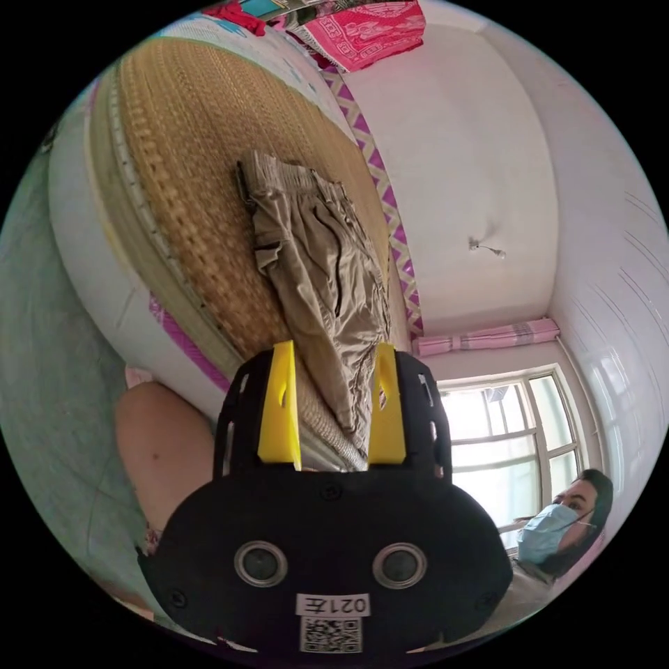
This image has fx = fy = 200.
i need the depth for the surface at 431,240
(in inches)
102.9
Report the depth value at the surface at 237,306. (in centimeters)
27.5
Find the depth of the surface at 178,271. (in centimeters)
19.0
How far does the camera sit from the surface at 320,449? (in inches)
18.1
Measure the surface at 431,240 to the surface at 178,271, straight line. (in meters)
3.292
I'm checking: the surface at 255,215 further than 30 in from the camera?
no
